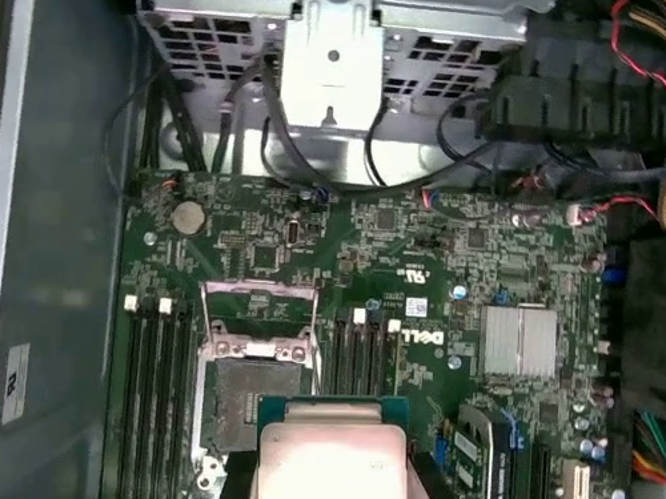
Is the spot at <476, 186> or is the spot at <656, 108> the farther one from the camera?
the spot at <476, 186>
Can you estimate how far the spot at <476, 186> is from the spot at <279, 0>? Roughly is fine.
about 18 cm
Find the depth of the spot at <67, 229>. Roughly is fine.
about 24 cm
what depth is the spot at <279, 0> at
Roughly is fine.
about 26 cm
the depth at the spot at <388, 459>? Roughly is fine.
about 15 cm
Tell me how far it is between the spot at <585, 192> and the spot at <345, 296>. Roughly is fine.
about 17 cm
